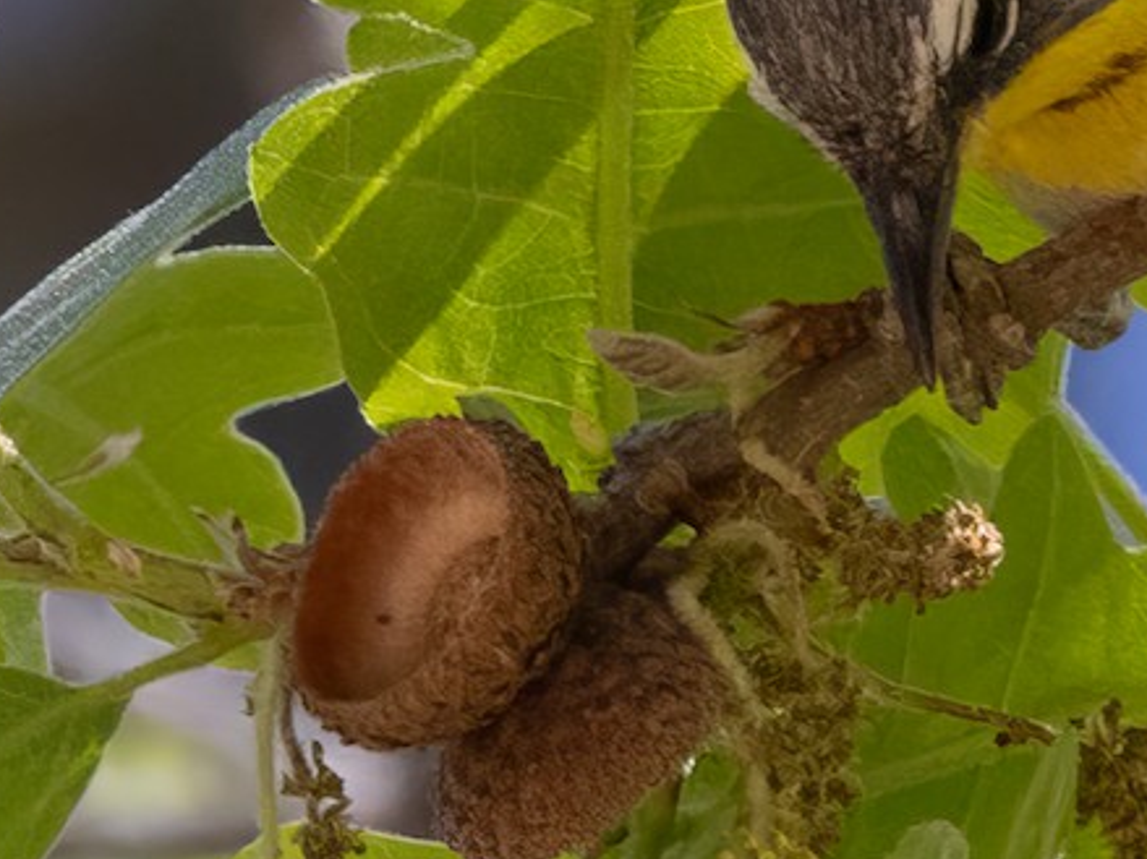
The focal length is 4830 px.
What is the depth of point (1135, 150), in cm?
32.2
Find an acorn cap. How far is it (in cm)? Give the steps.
Location: (435, 583)
Opposite edges: (346, 740), (518, 429)
Span in pixels = sqrt((518 - 346)**2 + (740 - 429)**2) = 355 px
True span ~ 1.8 cm
Depth = focal length * true span / span in pixels = 4830 * 1.8 / 355 = 24.5 cm
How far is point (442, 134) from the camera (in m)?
0.28
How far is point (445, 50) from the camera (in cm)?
28.2
